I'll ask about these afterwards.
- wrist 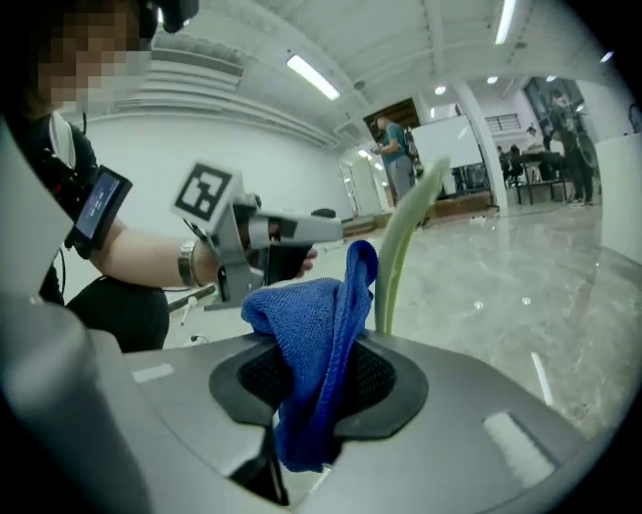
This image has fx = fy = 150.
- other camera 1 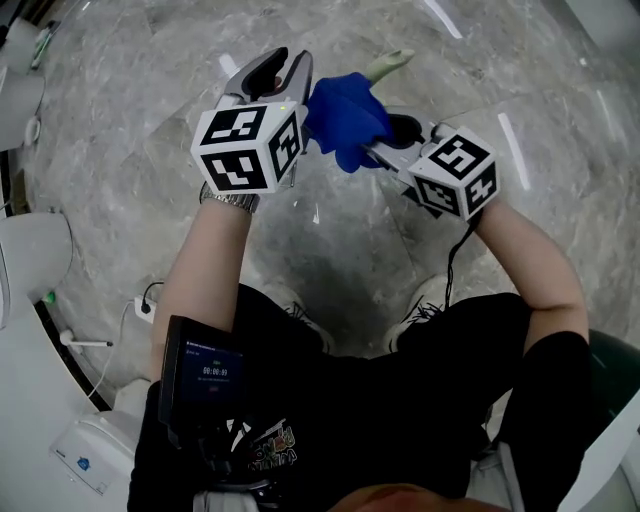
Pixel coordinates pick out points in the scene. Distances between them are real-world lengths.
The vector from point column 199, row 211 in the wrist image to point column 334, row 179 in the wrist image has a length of 442.9 centimeters.
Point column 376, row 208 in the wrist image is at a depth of 472.4 centimeters.
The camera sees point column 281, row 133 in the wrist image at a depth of 259.7 centimeters.
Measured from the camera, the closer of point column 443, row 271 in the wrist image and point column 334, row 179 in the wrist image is point column 443, row 271 in the wrist image.
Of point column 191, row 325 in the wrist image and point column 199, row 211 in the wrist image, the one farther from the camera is point column 191, row 325 in the wrist image.
